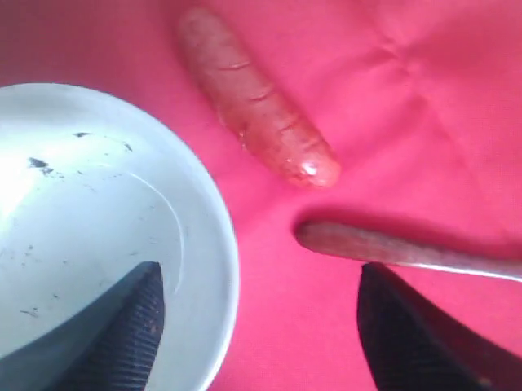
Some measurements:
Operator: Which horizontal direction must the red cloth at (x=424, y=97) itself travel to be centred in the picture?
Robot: Left
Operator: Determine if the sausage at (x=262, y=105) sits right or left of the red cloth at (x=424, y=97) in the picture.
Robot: Left
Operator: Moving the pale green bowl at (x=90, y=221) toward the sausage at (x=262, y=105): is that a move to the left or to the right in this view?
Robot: Right
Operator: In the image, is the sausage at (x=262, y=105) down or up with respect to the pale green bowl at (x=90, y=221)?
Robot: Up
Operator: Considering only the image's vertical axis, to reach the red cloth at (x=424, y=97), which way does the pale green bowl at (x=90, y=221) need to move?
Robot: Up
